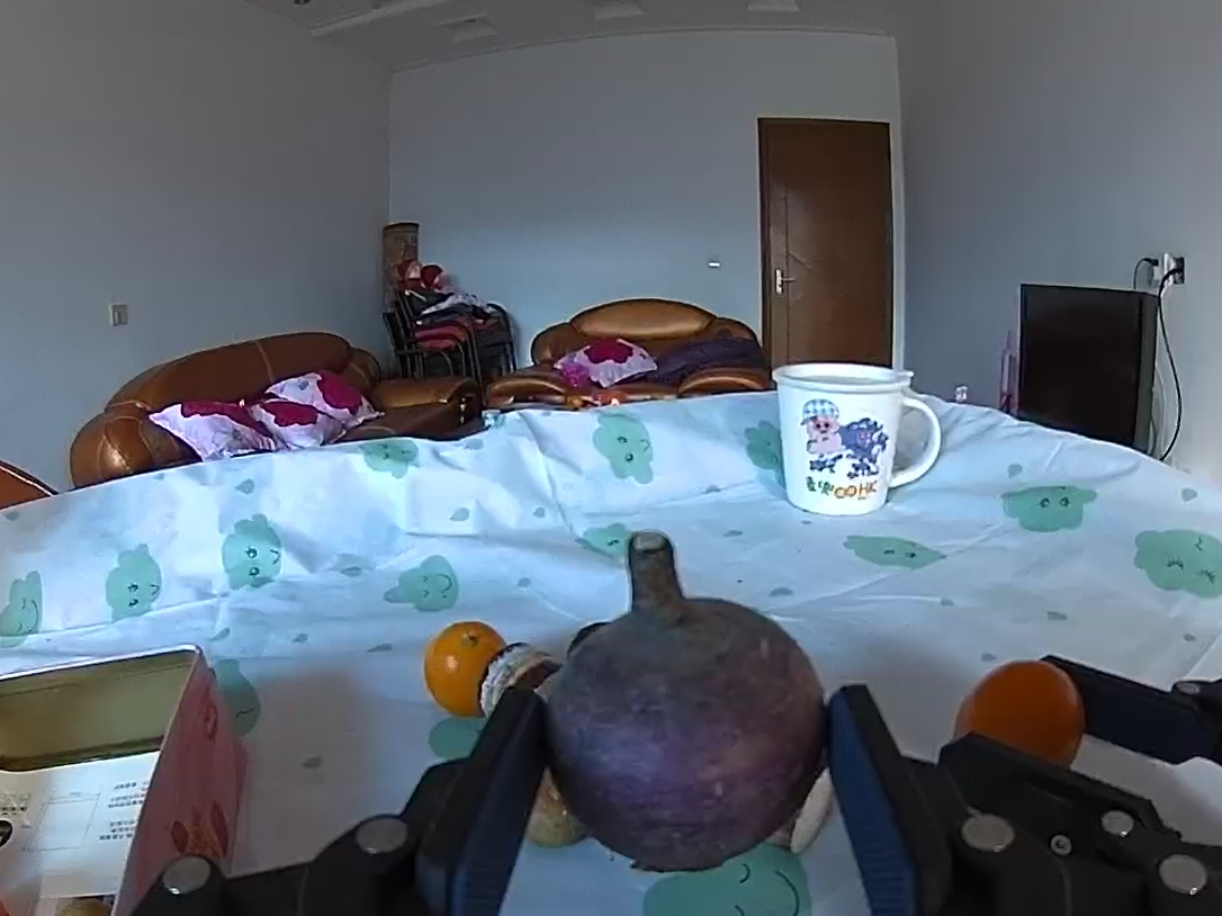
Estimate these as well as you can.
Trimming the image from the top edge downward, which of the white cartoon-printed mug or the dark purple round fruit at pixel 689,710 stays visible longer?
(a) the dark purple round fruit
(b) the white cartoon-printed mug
(a) the dark purple round fruit

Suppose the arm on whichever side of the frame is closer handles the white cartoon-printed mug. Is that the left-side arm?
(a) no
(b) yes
(a) no

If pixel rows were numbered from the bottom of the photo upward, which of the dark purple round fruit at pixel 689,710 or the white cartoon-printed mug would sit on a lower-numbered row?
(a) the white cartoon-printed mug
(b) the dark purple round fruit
(b) the dark purple round fruit

